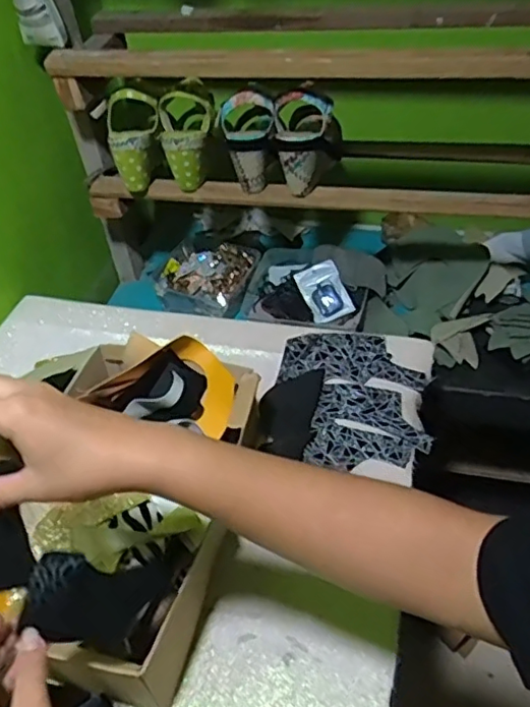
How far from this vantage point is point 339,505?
0.364 metres

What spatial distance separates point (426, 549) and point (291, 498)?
3.23 inches

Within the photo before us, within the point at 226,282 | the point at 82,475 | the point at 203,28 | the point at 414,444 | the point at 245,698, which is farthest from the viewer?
the point at 226,282

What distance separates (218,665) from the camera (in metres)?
0.563

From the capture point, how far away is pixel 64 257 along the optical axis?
40.95 inches

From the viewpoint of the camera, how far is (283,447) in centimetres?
72.5

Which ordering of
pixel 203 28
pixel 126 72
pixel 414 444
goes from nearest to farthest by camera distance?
pixel 414 444 → pixel 126 72 → pixel 203 28

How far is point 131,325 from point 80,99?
32.1 centimetres

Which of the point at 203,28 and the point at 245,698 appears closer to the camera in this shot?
the point at 245,698

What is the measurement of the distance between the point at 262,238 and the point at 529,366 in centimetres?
56.6

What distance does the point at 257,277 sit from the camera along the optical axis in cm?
107.3

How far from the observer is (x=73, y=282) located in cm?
107.7

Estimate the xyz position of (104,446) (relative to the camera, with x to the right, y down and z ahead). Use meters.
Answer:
(-0.092, 0.053, 0.348)

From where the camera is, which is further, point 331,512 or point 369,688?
point 369,688

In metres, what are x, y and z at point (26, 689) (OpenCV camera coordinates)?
(-0.140, 0.198, 0.360)

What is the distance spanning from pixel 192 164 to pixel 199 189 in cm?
5.3

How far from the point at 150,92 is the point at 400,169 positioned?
1.440 ft

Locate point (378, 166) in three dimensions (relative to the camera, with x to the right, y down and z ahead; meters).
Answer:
(0.199, -0.327, 1.060)

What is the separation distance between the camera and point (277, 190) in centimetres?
88.8

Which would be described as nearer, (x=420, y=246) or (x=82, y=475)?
(x=82, y=475)

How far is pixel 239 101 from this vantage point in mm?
808

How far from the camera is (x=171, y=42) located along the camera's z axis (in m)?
0.916

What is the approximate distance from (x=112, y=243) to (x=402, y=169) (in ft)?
1.743
